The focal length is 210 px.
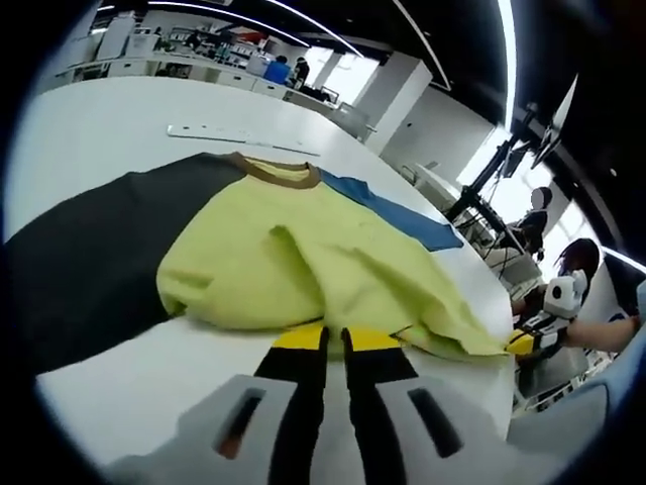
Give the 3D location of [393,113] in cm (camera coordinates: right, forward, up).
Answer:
(118.4, 357.9, 244.0)

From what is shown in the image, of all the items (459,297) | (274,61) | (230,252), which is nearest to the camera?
(230,252)

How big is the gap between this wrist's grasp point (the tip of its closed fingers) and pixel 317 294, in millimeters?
24

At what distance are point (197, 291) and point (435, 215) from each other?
0.618m

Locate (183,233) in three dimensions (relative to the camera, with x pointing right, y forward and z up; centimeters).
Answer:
(-10.4, 12.1, 0.2)

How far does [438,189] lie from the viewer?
184.5cm

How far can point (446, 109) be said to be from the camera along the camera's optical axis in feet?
12.149

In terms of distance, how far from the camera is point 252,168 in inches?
8.76

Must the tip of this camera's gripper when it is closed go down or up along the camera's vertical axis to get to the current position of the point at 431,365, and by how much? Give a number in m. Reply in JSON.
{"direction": "down", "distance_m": 0.063}

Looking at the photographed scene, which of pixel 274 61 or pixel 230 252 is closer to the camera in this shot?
pixel 230 252

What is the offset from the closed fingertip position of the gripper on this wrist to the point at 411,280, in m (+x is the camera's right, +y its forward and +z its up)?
(0.072, 0.055, 0.012)

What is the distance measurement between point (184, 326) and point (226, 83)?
216.5 cm

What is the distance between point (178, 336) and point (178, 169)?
159mm

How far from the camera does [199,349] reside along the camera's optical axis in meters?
0.082

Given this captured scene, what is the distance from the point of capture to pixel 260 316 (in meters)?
0.112

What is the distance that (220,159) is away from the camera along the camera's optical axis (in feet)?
0.670

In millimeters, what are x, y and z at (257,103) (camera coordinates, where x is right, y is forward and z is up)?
(-229, 527, 408)

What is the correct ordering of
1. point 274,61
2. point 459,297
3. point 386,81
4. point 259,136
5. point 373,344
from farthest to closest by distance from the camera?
point 386,81
point 274,61
point 259,136
point 459,297
point 373,344

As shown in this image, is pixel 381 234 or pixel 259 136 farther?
pixel 259 136

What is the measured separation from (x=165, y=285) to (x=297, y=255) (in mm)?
95

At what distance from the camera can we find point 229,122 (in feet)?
1.032

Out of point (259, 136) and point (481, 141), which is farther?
point (481, 141)

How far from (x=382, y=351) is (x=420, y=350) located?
0.108 metres

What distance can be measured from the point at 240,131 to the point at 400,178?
0.546 metres

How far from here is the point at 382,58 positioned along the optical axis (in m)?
3.668

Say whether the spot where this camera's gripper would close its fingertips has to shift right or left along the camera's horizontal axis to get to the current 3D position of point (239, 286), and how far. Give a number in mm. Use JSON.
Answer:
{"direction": "left", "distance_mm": 54}

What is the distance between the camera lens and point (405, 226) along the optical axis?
0.350m
